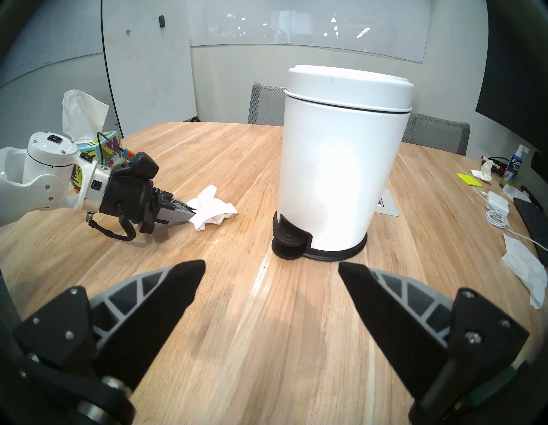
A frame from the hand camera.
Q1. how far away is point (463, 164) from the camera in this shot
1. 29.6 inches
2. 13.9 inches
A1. 1

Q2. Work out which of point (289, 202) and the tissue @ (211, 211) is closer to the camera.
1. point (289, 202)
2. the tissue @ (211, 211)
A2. 1

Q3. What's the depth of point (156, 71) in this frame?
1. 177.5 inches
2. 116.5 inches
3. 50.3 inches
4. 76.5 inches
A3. 4

